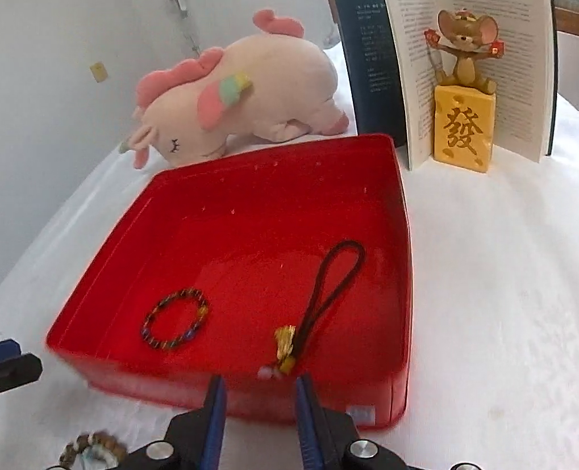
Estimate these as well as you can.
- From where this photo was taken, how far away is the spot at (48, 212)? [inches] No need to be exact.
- 45 inches
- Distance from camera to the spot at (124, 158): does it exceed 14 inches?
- yes
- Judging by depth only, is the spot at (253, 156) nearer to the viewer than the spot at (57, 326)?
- no
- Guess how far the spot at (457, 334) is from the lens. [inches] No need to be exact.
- 8 inches
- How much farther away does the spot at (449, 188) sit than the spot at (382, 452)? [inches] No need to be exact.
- 10 inches
